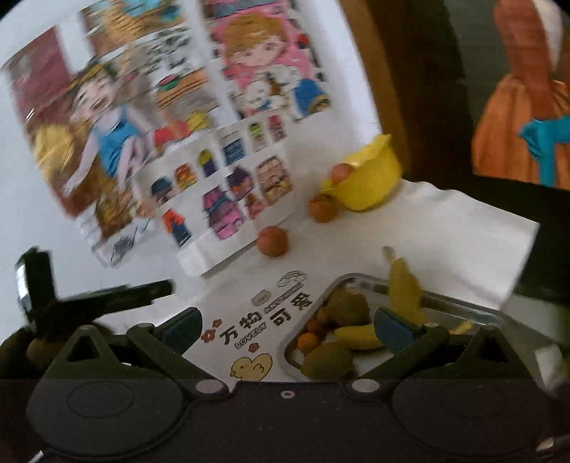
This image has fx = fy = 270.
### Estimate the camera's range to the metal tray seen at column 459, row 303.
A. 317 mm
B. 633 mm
A

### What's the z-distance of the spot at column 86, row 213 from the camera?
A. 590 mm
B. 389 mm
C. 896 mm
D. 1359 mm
B

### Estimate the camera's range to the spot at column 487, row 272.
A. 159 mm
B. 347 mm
B

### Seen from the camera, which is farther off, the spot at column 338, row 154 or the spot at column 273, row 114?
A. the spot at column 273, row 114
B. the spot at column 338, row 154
B

